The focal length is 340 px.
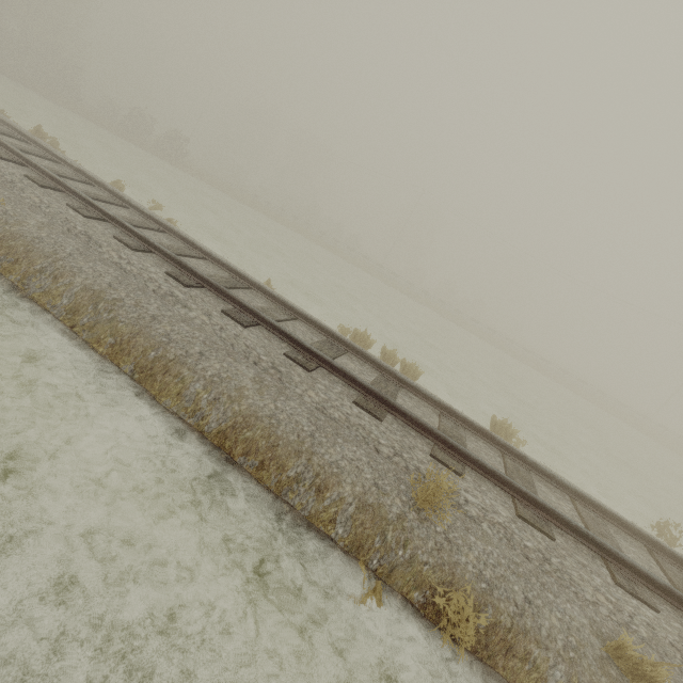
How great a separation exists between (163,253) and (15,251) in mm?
2201

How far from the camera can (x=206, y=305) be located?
6000mm

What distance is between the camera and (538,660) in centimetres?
343

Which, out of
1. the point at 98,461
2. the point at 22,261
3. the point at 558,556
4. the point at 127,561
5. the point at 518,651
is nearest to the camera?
the point at 127,561

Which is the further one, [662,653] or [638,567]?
[638,567]

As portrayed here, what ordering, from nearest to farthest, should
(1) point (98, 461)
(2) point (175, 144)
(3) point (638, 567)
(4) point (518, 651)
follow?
(4) point (518, 651), (1) point (98, 461), (3) point (638, 567), (2) point (175, 144)

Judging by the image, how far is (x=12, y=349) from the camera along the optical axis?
4586 mm

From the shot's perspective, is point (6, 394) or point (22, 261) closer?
point (6, 394)

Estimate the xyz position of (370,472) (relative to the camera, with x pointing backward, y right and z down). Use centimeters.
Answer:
(-437, 38, 167)

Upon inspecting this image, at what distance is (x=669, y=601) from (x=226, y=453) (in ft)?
20.8

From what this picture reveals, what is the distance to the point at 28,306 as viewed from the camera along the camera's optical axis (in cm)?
494

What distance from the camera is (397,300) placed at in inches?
1206

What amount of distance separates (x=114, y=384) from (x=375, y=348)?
1039cm

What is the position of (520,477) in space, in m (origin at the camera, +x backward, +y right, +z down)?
(-5.98, 3.13, 2.38)

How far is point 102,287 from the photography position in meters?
5.25

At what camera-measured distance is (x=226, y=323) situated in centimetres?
580

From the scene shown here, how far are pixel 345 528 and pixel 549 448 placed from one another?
12.8 metres

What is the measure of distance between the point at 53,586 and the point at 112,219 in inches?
269

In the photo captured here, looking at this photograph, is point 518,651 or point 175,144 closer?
point 518,651
